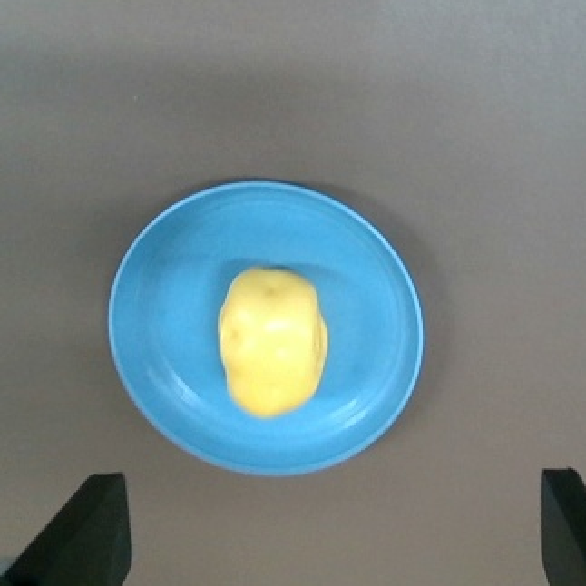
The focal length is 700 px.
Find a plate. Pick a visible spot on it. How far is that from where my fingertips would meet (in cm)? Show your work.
Where the fingertips would meet: at (335, 485), depth ~ 16.4 cm
Plate: at (182, 263), depth ~ 44.4 cm
Forward = object depth - fingertip depth = 44.4 - 16.4 = 28.0 cm
Right of the fingertips ~ -11.5 cm
Down from the fingertips ~ -3.8 cm
Total distance = sqrt(forward**2 + right**2 + down**2) = sqrt(28.0**2 + (-11.5)**2 + (-3.8)**2) = 30.5 cm
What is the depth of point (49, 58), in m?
0.42
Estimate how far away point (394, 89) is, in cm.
41.7
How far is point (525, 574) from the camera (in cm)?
50.5
